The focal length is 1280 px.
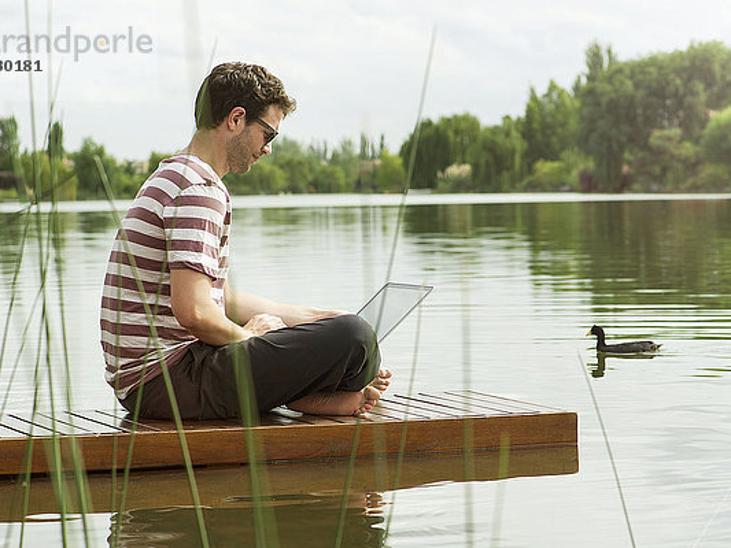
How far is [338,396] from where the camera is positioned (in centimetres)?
473

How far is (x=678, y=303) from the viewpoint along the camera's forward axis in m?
11.0

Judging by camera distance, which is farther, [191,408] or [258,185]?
[258,185]

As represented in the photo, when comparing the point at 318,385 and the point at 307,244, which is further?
the point at 307,244

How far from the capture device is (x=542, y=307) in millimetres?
10574

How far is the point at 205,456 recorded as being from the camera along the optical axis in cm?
451

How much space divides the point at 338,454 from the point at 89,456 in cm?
89

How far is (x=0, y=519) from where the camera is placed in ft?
13.1

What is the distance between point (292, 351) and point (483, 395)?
1161mm

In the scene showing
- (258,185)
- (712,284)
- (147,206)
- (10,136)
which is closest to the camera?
(10,136)

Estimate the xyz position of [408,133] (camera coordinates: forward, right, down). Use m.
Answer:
(2.03, 0.07, -0.22)

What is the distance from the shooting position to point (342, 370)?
15.0ft

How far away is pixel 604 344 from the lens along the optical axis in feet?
25.3

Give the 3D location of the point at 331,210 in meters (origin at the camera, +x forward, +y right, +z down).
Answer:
(49.18, -1.32, -2.46)

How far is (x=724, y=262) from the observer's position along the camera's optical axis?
16043 mm

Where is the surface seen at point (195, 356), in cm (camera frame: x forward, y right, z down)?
(450, -60, 29)

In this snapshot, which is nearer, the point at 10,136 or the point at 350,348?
the point at 10,136

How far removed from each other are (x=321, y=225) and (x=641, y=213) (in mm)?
11413

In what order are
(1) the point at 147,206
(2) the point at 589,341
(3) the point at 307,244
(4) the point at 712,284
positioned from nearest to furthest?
(1) the point at 147,206 < (2) the point at 589,341 < (4) the point at 712,284 < (3) the point at 307,244

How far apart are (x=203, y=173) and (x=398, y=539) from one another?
1499 millimetres

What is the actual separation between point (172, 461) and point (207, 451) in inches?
5.4

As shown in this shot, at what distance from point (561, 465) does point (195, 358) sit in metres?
1.36

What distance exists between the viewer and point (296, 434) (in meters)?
4.59
